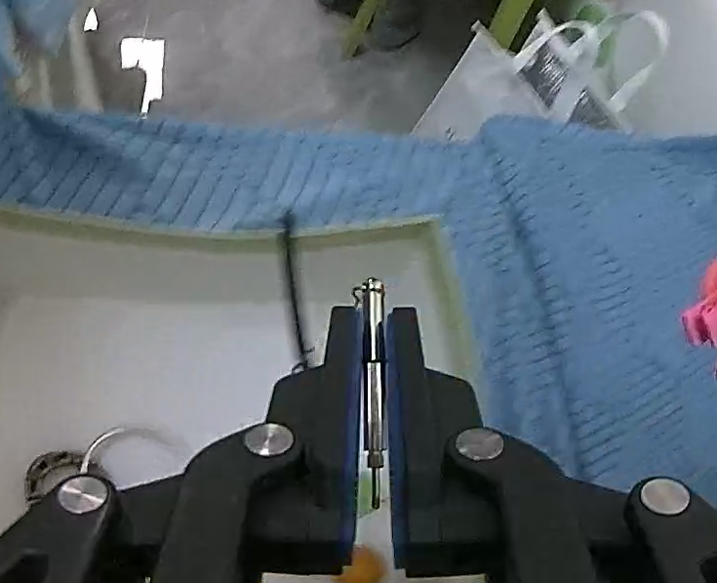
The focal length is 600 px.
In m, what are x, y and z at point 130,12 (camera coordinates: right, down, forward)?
(-0.419, -0.485, 0.939)

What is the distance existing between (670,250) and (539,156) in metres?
0.145

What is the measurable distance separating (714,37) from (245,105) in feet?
2.433

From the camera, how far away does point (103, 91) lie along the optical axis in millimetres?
861

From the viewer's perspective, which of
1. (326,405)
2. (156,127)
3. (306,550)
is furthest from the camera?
(156,127)

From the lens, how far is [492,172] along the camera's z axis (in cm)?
44.1

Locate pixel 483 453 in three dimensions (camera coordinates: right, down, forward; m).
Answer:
(0.017, 0.023, 0.081)

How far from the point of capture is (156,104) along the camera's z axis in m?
0.884

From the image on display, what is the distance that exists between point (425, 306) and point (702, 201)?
38.6 centimetres

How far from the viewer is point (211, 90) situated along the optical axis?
92.2cm

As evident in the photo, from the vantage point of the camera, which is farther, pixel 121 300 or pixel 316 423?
pixel 121 300

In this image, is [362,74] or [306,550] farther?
[362,74]

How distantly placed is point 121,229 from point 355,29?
0.833 meters

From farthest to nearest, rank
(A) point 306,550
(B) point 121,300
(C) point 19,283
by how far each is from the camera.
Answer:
(B) point 121,300, (C) point 19,283, (A) point 306,550

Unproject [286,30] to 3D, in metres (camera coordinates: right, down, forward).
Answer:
(-0.134, -0.466, 1.007)

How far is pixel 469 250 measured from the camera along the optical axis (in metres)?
0.408

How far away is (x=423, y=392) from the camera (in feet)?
0.310

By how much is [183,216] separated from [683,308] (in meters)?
0.391

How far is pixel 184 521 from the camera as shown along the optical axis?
0.218ft

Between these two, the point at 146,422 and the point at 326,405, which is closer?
the point at 326,405

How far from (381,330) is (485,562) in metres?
0.057

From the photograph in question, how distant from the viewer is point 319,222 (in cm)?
38.8

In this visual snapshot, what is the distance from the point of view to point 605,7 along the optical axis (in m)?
0.843
